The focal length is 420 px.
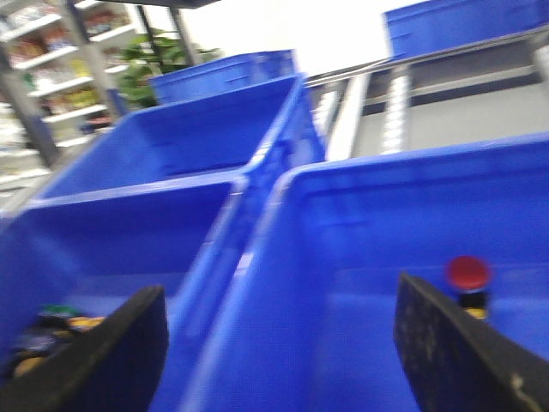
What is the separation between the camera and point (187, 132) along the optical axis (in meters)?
0.903

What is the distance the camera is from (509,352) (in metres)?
0.076

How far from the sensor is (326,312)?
0.506 m

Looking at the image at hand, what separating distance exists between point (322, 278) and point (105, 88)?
1335 mm

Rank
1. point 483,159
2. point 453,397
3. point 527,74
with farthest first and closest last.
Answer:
point 527,74, point 483,159, point 453,397

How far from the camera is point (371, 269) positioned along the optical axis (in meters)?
0.534

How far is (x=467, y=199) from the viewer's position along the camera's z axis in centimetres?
43.4

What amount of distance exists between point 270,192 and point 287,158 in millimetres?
83

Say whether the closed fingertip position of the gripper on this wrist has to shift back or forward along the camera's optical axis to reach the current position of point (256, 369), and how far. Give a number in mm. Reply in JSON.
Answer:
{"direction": "forward", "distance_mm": 234}

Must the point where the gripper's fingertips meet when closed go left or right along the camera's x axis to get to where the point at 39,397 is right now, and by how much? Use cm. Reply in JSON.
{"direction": "left", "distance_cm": 3.9}

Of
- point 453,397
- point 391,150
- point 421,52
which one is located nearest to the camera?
point 453,397

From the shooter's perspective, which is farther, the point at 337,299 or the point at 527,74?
the point at 527,74

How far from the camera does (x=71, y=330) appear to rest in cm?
60.6

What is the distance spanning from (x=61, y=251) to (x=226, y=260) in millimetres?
420

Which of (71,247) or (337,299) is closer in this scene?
(337,299)

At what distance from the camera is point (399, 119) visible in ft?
2.865

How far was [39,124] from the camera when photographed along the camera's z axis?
1128 millimetres

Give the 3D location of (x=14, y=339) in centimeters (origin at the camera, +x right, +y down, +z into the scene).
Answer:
(-38.6, 21.5, 63.8)

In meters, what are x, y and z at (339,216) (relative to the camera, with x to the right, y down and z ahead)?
(0.080, 0.024, 0.497)

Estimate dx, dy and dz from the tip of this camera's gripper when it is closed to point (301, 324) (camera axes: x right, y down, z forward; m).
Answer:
(0.028, 0.102, 0.325)

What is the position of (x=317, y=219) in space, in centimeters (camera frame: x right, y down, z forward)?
(5.5, 2.8, 50.5)

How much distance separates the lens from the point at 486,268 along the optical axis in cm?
39.8

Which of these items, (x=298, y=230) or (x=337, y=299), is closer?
(x=298, y=230)

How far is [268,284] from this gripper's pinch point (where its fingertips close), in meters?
0.281

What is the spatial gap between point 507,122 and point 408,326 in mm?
837

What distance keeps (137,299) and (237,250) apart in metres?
0.354

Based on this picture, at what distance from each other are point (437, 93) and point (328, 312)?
71.0 centimetres
